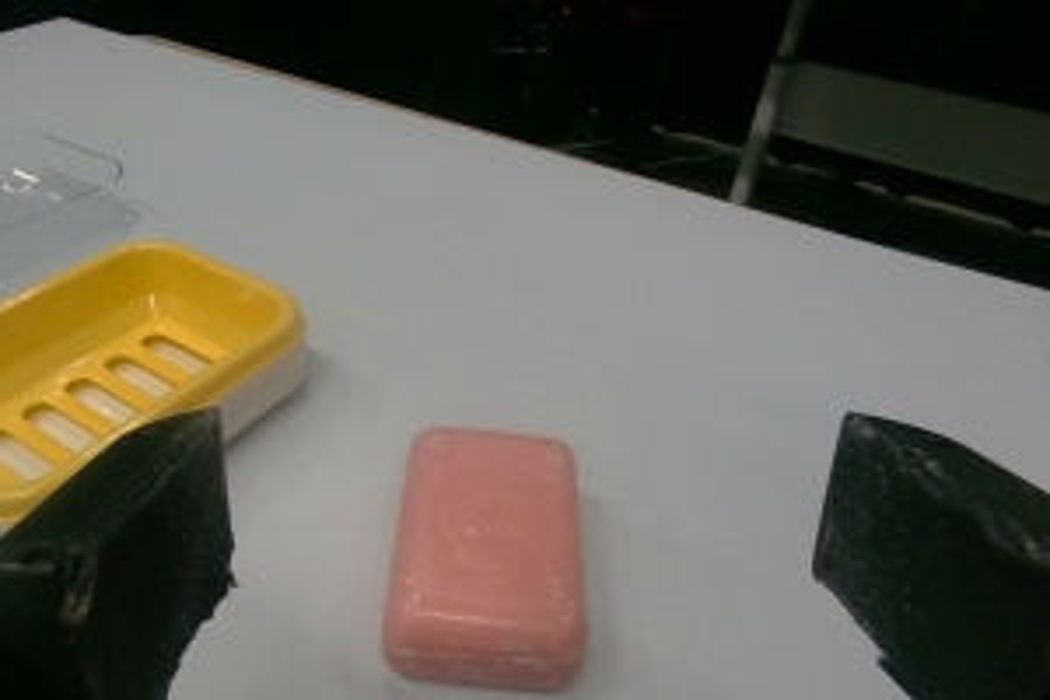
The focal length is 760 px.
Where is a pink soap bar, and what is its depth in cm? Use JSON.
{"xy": [488, 554], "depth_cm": 20.3}
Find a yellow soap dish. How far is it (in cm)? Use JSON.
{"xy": [75, 379], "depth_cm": 27.5}
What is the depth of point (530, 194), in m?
0.44
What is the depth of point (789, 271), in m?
0.39
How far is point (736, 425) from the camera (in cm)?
29.5
